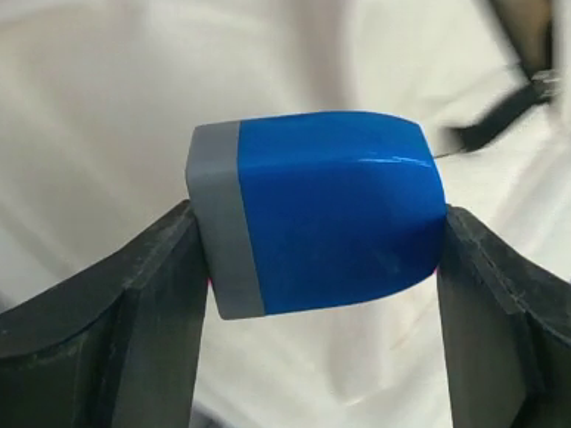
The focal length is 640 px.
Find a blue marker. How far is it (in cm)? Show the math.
Pixel: (315, 188)
Endpoints: (199, 225), (441, 193)
Apparent size = √((441 − 199)² + (225 − 193)²) = 244 px
Actual size ≈ 5.0 cm
Depth = focal length × actual size / apparent size = 640 × 5.0 / 244 = 13.1 cm
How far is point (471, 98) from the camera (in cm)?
24.5
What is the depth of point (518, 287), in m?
0.092
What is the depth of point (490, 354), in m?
0.093
